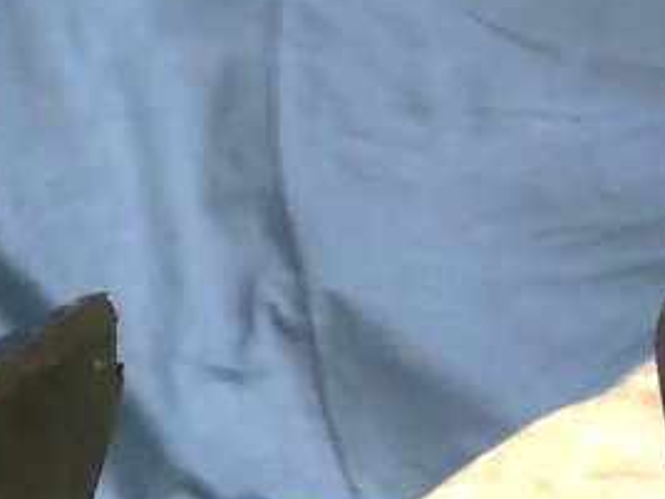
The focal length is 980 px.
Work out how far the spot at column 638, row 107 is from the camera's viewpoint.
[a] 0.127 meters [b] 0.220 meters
b
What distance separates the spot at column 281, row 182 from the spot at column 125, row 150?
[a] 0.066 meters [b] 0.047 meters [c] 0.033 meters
b
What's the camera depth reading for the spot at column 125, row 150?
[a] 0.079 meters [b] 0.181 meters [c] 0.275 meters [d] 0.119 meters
c
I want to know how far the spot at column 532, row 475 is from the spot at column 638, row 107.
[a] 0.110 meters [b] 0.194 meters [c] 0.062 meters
a
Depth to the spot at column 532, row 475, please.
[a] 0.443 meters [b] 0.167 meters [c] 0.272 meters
c
